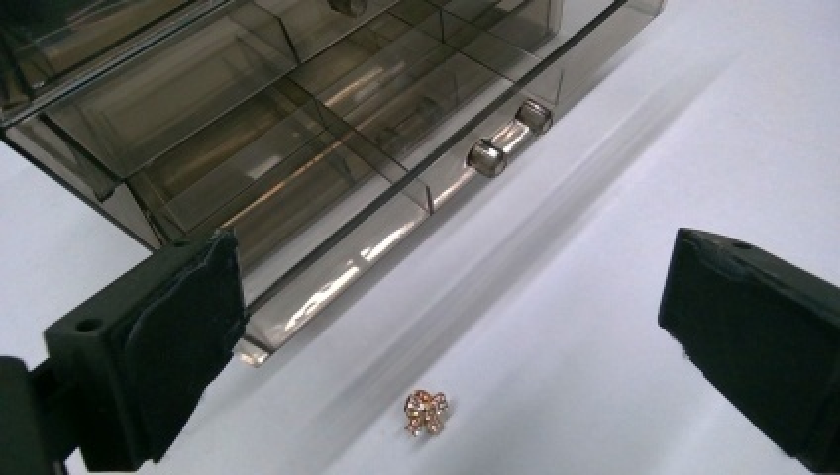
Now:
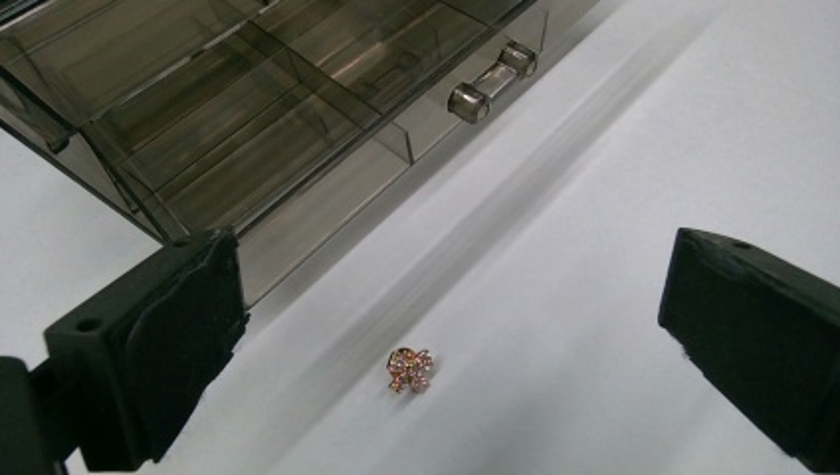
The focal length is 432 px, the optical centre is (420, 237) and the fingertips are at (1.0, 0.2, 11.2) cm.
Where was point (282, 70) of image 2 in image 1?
[310, 118]
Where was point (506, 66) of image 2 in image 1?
[523, 123]
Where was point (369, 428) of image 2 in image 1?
[385, 468]
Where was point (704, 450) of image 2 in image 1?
out of view
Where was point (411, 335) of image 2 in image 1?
[427, 377]
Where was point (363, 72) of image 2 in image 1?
[385, 118]
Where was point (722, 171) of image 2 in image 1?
[732, 221]
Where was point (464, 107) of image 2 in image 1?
[482, 162]
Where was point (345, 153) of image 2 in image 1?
[374, 207]
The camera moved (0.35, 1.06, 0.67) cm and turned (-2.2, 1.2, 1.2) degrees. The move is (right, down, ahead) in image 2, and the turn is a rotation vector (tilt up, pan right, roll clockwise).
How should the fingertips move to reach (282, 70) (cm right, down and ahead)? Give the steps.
Match in image 1: (310, 118)
Lens distortion: small
Without the rotation = (310, 118) rotated by (2.2, -1.2, -1.2) degrees = (296, 102)
Disparity in y = 102 - 70 = 32 px
Pixels from centre = 102 - 237 = -135 px
Depth = (focal length * move down - pixels from centre * move ahead) / disparity = (432 * 1.06 - (-135) * 0.67) / 32 = (457.92 - (-90.45)) / 32 = 548.37 / 32 = 17.1 cm
Right of the camera = (x - centre x) * depth / focal length = (282 - 420) * 17.1 / 432 = -5.5 cm
Down from the camera = (y - centre y) * depth / focal length = (70 - 237) * 17.1 / 432 = -6.6 cm
Offset = (right, down, depth) - fingertips = (-5.5, -6.6, 17.1) - (1.0, 0.2, 11.2) = (-6.5, -6.8, 5.9) cm
Would closing now pinch that exact spot? no
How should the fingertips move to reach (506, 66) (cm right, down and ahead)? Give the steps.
Match in image 1: (523, 123)
Lens distortion: small
Without the rotation = (523, 123) rotated by (2.2, -1.2, -1.2) degrees = (512, 104)
Disparity in y = 104 - 66 = 38 px
Pixels from centre = 104 - 237 = -133 px
Depth = (focal length * move down - pixels from centre * move ahead) / disparity = (432 * 1.06 - (-133) * 0.67) / 38 = (457.92 - (-89.11)) / 38 = 547.03 / 38 = 14.4 cm
Right of the camera = (x - centre x) * depth / focal length = (506 - 420) * 14.4 / 432 = 2.9 cm
Down from the camera = (y - centre y) * depth / focal length = (66 - 237) * 14.4 / 432 = -5.7 cm
Offset = (right, down, depth) - fingertips = (2.9, -5.7, 14.4) - (1.0, 0.2, 11.2) = (1.9, -5.9, 3.2) cm
Would closing now pinch that exact spot? no
